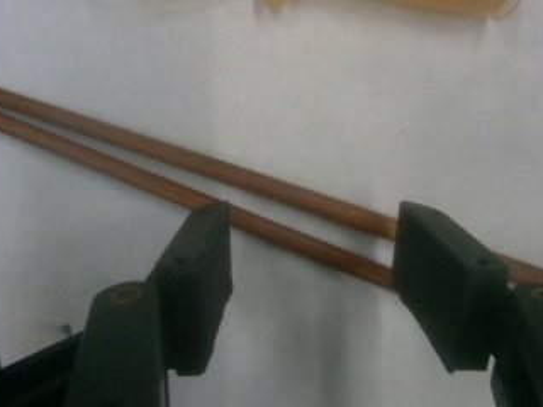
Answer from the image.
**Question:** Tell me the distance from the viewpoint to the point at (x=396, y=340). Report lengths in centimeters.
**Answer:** 12.2

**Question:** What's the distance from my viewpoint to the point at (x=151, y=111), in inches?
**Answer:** 4.6

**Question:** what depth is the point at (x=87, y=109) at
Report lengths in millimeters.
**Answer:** 116

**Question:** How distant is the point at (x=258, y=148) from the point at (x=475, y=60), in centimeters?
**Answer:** 8.1

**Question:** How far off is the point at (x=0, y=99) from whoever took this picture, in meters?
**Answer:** 0.114

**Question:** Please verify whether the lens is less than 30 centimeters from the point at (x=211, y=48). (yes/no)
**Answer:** Yes

